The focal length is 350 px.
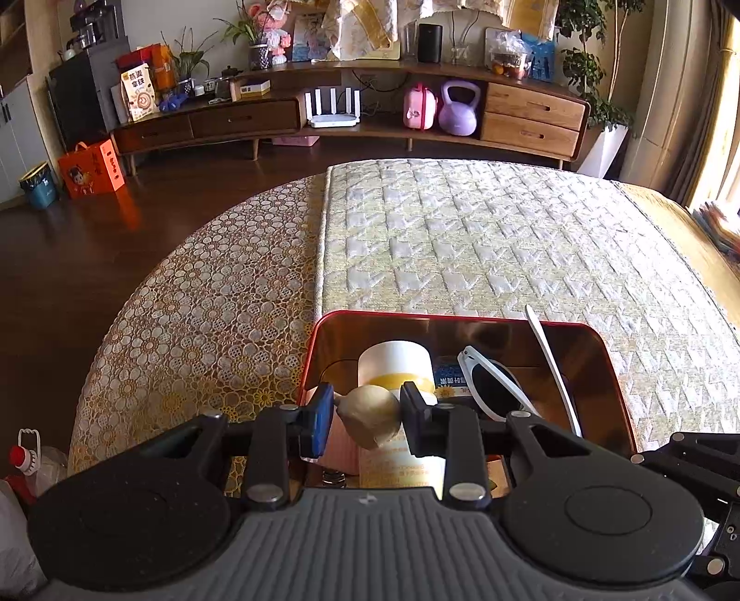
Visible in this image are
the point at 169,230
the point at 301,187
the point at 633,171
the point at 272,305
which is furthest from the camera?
the point at 633,171

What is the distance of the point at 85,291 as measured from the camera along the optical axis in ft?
3.391

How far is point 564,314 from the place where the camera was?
283mm

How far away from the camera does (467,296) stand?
0.978ft

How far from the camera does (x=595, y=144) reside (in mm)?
1302

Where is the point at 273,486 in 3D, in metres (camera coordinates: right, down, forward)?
(-0.019, 0.036, 0.061)

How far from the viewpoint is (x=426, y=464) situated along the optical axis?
152 mm

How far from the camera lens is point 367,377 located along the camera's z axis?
19.0cm

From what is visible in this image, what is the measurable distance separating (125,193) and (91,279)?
2.389 ft

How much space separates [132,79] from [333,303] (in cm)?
201.9

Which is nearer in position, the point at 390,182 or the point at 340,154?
the point at 390,182

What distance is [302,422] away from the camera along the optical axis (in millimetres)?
101

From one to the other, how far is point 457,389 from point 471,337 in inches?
1.33

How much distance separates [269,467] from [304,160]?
1.744 m

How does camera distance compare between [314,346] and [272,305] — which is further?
[272,305]

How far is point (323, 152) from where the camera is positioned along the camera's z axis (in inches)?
65.47

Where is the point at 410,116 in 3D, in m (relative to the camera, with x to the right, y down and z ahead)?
(0.201, -0.873, 1.403)

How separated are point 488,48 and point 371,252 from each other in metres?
1.592

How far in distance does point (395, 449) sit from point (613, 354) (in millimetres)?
229

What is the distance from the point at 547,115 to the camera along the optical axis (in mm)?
1262

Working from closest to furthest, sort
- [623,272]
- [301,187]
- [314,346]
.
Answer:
[314,346] → [623,272] → [301,187]

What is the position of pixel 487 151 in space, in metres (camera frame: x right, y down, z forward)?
(0.604, -0.775, 1.522)

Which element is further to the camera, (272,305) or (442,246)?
(442,246)
